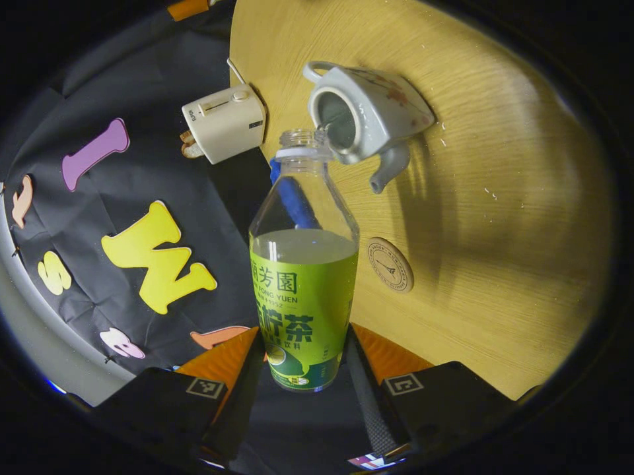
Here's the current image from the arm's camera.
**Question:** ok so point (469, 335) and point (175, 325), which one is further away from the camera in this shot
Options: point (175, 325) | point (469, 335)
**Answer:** point (175, 325)

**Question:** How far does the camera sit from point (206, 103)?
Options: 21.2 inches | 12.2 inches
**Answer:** 12.2 inches

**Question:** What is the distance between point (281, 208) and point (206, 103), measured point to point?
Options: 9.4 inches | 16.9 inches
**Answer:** 16.9 inches

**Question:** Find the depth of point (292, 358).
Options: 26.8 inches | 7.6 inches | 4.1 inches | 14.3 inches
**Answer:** 4.1 inches

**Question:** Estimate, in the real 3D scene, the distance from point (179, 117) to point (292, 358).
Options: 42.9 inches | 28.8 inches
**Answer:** 28.8 inches

